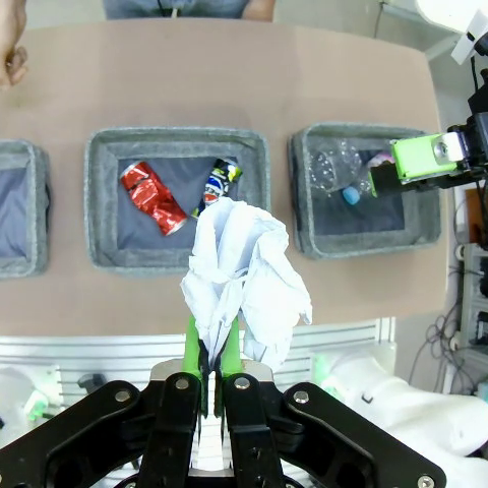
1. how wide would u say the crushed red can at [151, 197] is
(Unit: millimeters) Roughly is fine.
About 55 millimetres.
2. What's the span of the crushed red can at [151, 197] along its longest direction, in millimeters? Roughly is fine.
I'd guess 128 millimetres.
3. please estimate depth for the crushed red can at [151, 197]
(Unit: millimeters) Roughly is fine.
Somewhere near 586 millimetres.
